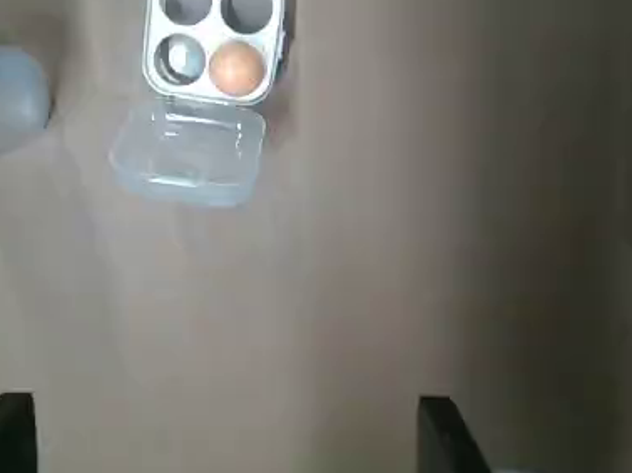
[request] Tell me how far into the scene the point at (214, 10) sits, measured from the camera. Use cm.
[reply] 47.4cm
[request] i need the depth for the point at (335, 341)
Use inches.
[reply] 24.2in
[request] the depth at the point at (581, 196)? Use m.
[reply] 0.570m
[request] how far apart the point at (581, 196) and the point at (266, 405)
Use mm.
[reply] 344mm
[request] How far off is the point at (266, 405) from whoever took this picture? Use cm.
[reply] 63.7cm
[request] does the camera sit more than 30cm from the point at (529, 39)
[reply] yep
